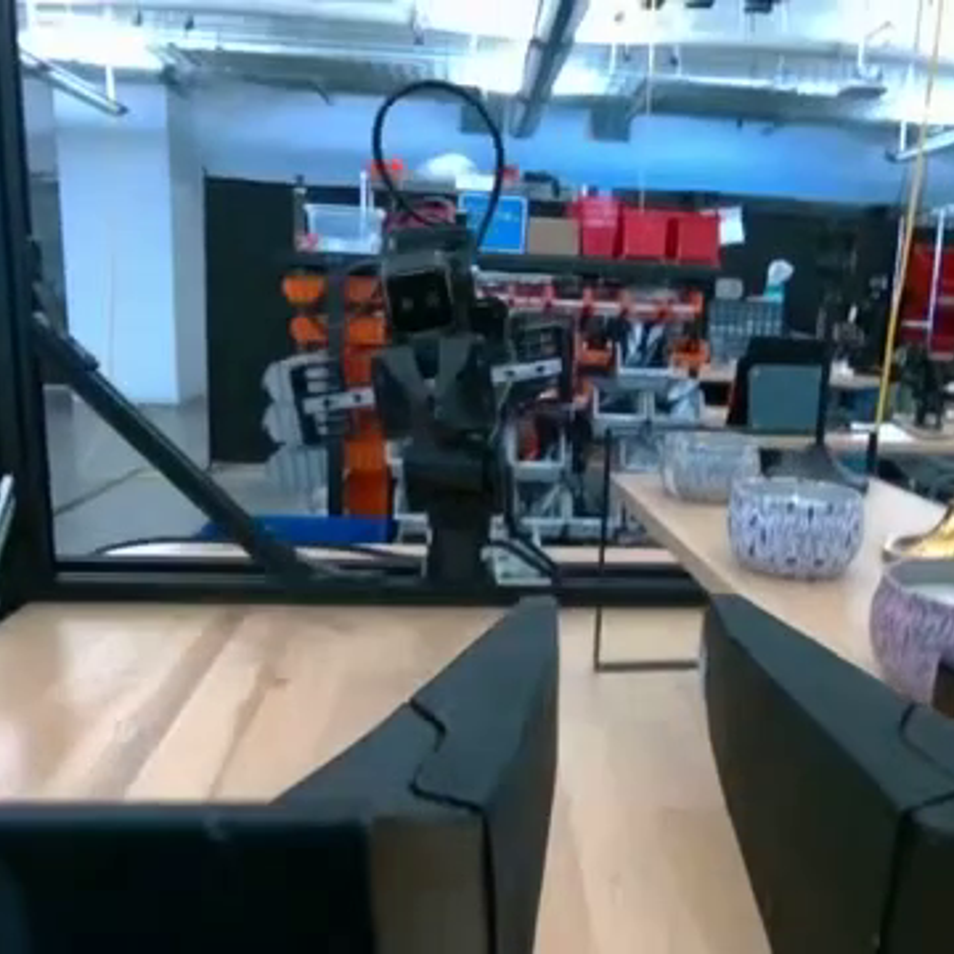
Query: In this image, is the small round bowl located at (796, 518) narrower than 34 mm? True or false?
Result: false
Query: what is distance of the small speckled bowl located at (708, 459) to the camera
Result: about 514 mm
